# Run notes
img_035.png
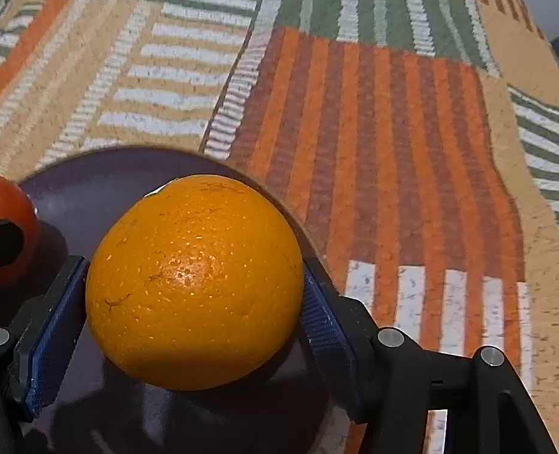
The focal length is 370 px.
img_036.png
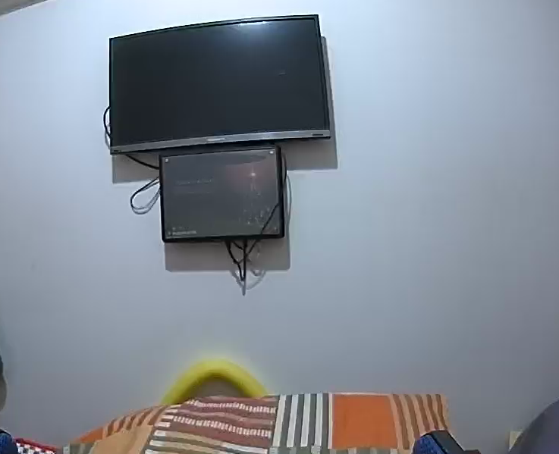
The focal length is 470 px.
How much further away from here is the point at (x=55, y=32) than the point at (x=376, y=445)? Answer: About 857 millimeters.
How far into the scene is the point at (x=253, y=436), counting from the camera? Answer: About 738 millimeters.
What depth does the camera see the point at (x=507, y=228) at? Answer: About 1496 millimeters.
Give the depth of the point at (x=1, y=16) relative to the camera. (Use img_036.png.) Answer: About 1592 millimeters.
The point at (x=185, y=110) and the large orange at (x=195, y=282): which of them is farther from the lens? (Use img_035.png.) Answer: The point at (x=185, y=110).
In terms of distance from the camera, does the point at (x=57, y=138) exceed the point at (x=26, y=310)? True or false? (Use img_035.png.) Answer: True.
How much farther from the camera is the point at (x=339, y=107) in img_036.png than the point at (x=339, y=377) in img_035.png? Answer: 1448 millimeters.
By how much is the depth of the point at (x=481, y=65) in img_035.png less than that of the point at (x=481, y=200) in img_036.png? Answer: 1240 millimeters.
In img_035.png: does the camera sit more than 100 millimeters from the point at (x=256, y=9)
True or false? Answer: True.
